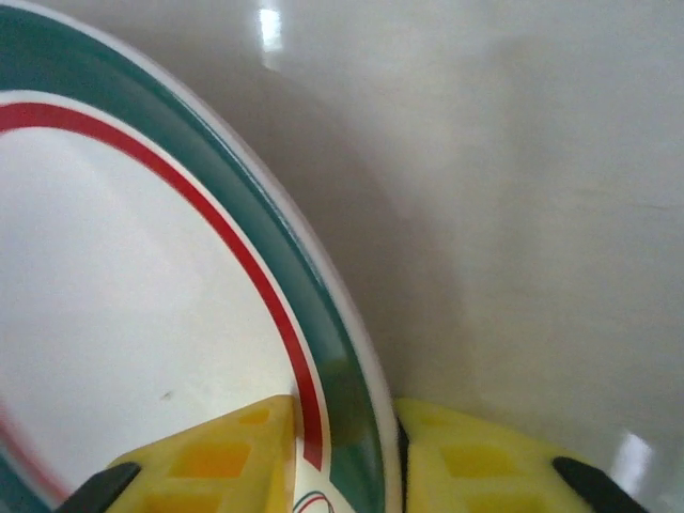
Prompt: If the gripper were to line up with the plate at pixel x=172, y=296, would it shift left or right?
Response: Left

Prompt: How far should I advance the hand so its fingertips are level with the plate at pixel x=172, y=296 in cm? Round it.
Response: 2 centimeters

